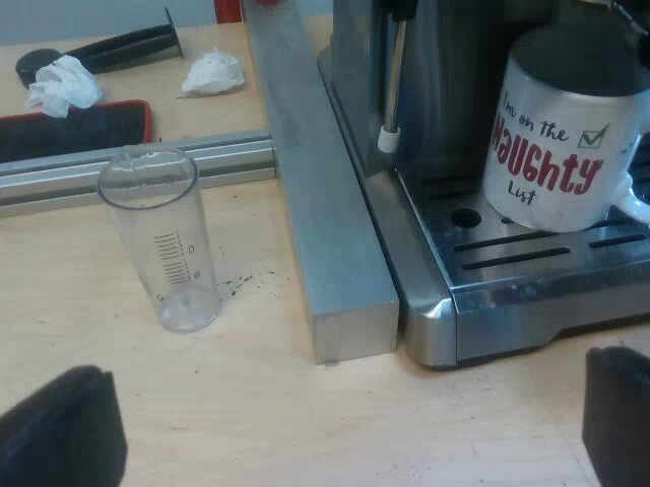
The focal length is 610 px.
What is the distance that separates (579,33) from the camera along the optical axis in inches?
13.10

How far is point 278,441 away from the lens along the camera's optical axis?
13.41 inches

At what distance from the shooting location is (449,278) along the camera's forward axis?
0.35 meters

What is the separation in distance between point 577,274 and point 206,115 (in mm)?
352

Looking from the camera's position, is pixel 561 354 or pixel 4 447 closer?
pixel 4 447

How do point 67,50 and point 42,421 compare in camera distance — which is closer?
point 42,421

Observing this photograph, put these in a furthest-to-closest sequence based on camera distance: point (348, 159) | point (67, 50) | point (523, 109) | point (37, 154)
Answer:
point (67, 50), point (37, 154), point (348, 159), point (523, 109)

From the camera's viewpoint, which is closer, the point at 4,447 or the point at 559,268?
the point at 4,447

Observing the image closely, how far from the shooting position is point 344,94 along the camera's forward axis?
0.46m

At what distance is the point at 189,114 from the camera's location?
0.56 m

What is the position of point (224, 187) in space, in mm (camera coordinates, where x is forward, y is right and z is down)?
(488, -86, -57)

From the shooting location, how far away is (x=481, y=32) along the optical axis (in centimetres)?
35.5

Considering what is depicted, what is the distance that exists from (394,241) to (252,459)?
0.488 ft

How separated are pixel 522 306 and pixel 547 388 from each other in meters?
0.06

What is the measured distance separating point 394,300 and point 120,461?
236 mm

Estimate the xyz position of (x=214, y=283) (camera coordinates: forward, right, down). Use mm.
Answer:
(387, -74, 16)

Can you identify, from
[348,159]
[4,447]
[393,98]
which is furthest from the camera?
[348,159]

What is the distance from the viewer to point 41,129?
0.52 m

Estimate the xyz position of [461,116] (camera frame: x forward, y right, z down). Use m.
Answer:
(0.394, 0.082, -0.091)

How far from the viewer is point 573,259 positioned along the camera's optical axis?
35.7cm

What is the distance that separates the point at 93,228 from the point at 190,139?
0.329ft

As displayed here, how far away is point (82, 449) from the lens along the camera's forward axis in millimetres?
106

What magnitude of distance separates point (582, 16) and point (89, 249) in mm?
350
